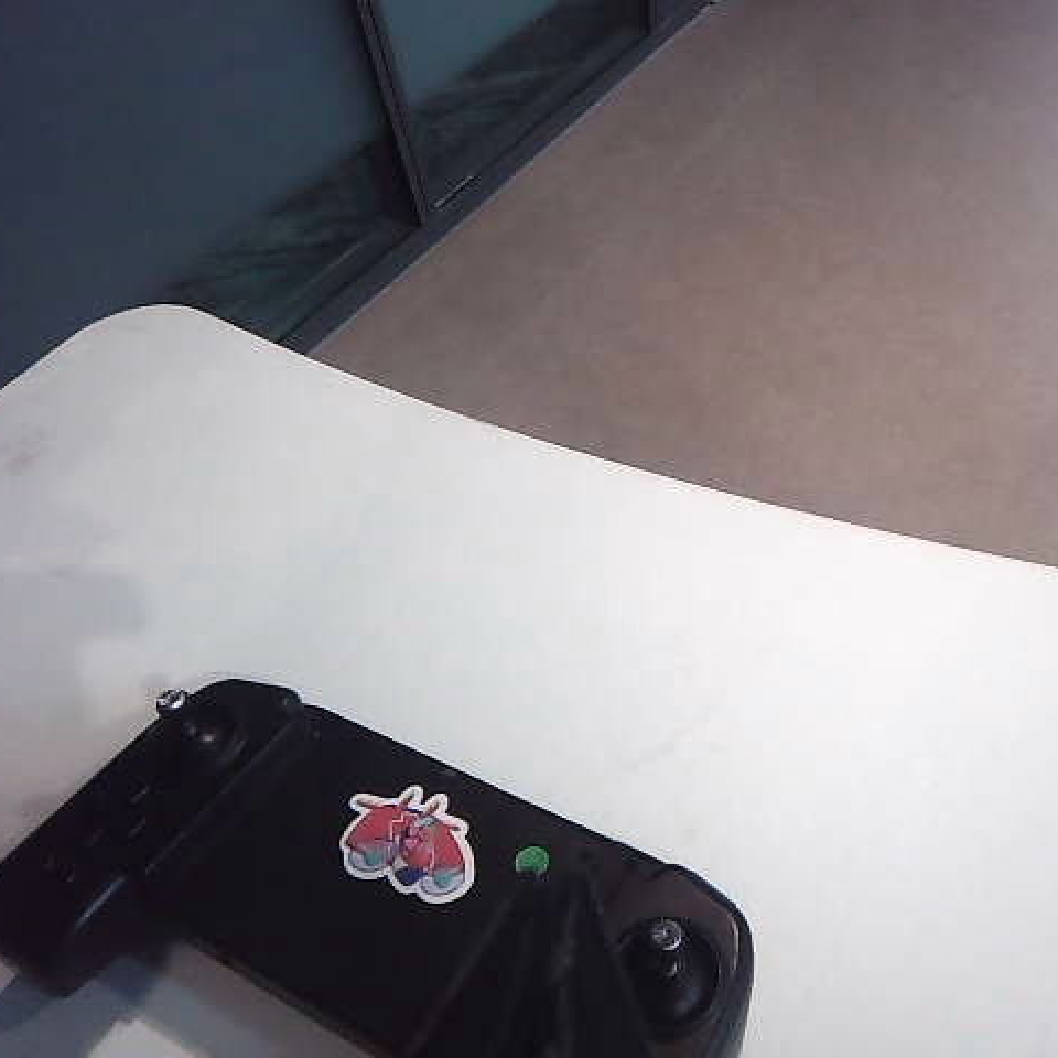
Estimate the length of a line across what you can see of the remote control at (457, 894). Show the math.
Physical span ≈ 21.9 cm
Edges: (49, 818), (751, 949)
Span in pixels = √((751 − 49)² + (949 − 818)²) = 714 px
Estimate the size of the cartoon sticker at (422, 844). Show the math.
Physical span ≈ 4.2 cm
Edges: (349, 822), (471, 859)
Span in pixels = √((471 − 349)² + (859 − 822)²) = 127 px
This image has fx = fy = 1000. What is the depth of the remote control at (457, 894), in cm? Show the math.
Depth = focal length × physical span / span in pixels = 1000 × 21.9 / 714 = 30.7 cm
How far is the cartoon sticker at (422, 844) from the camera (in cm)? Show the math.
Depth = focal length × physical span / span in pixels = 1000 × 4.2 / 127 = 33.1 cm
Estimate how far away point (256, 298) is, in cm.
163.1
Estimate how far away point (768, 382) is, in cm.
157.9
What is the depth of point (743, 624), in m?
0.383
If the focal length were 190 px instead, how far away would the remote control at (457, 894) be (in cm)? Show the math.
Depth = focal length × physical span / span in pixels = 190 × 21.9 / 714 = 5.8 cm
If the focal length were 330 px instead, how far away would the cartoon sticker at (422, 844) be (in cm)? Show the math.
Depth = focal length × physical span / span in pixels = 330 × 4.2 / 127 = 10.9 cm
